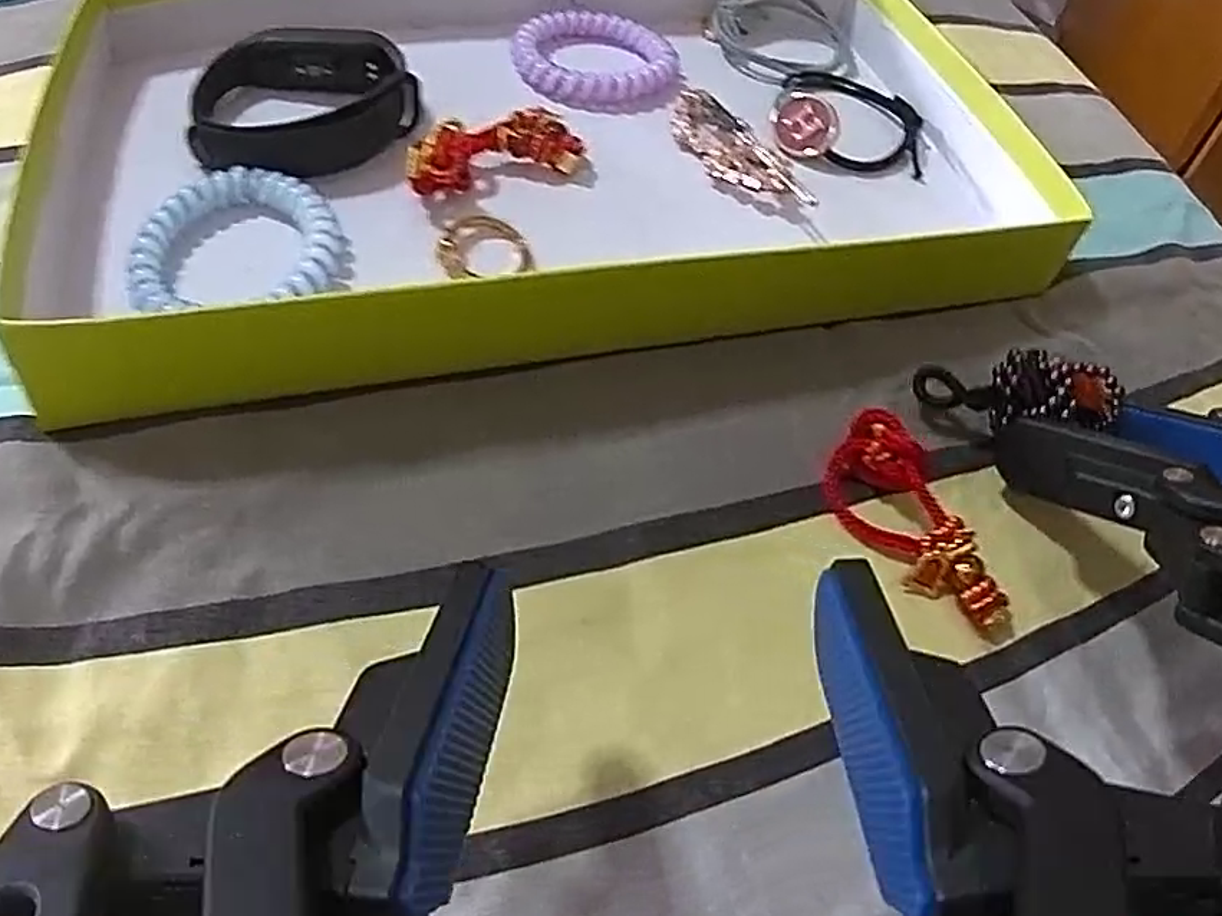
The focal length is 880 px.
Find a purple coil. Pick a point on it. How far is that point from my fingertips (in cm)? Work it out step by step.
Where the fingertips would meet: at (670, 584), depth ≈ 13.1 cm
Purple coil: at (556, 27), depth ≈ 28.2 cm
Forward = object depth - fingertip depth = 28.2 - 13.1 = 15.1 cm
Right of the fingertips ≈ -3.9 cm
Down from the fingertips ≈ -14.5 cm
Straight-line distance = √(forward² + right² + down²) = √(15.1² + (-3.9)² + (-14.5)²) = 21.3 cm
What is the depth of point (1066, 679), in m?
0.17
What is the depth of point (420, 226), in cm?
21.6
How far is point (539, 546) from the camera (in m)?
0.17
